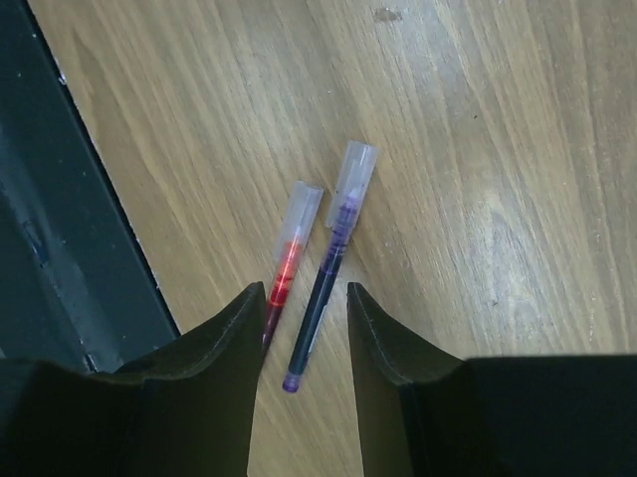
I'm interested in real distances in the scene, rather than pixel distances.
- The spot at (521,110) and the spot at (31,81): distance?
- About 246 mm
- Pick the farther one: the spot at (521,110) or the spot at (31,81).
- The spot at (31,81)
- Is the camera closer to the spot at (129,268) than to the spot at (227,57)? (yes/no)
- No
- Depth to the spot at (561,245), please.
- About 181 mm
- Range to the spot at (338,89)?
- About 180 mm
